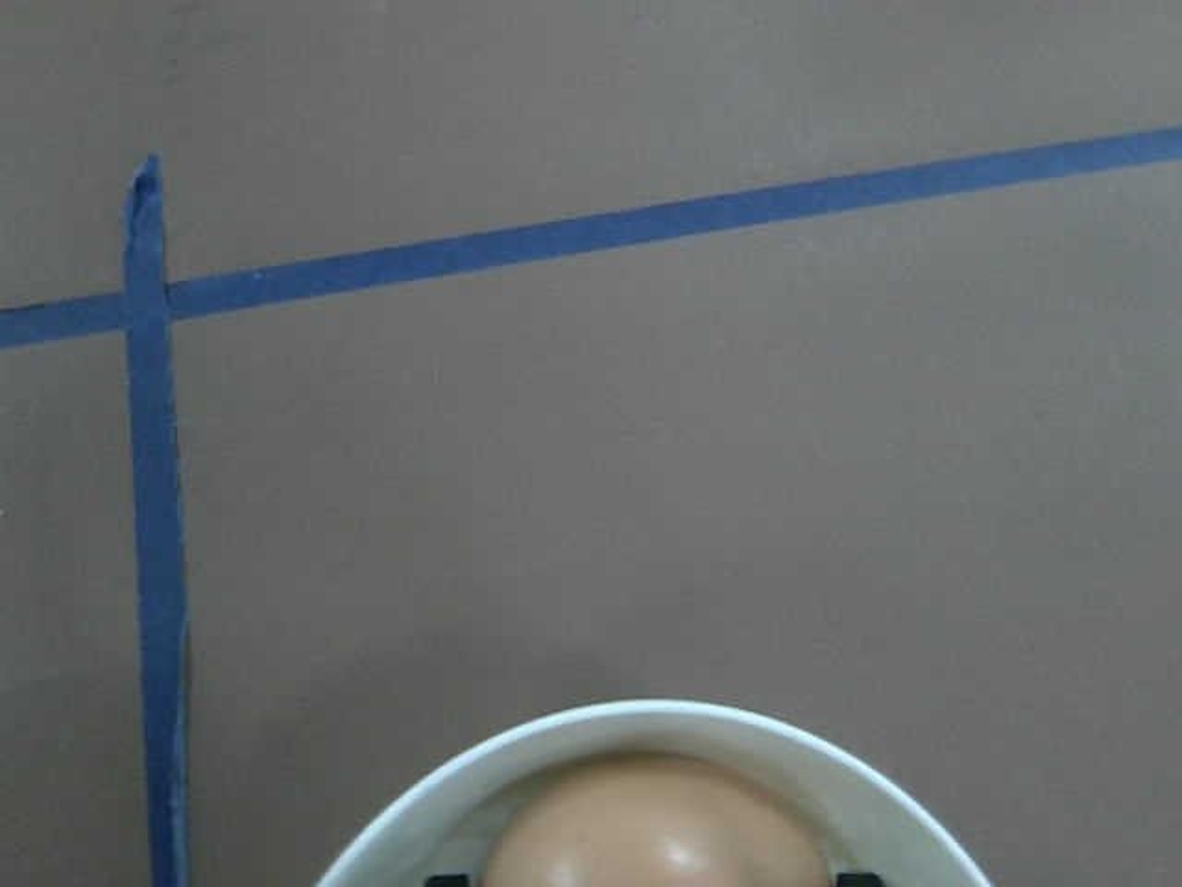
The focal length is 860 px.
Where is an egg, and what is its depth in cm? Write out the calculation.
Position in the image: (638, 821)
Opposite edges: (512, 820), (804, 820)
Span in the image = 804 − 512 = 292 px
Physical span ≈ 5.4 cm
Depth = focal length × physical span ÷ span in the image = 860 × 5.4 ÷ 292 = 15.9 cm
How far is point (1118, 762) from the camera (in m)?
0.182
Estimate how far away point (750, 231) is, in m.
0.218
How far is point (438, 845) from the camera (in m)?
0.164
